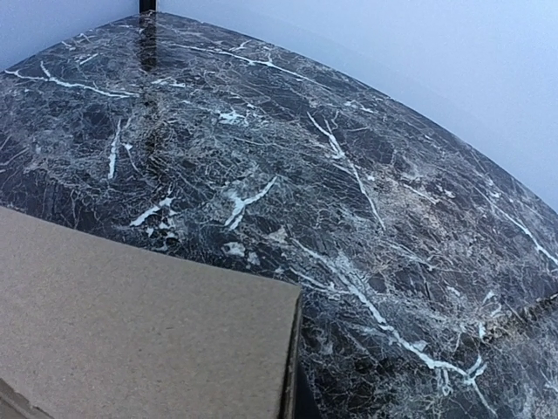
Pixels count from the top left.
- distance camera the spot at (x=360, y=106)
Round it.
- Around 0.38 m.
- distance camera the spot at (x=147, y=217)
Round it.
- Around 0.21 m.
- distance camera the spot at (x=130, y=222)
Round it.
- Around 0.21 m.
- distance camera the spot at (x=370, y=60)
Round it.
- Around 0.44 m.
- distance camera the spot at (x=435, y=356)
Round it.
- Around 0.18 m.
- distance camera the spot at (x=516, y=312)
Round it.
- Around 0.22 m.
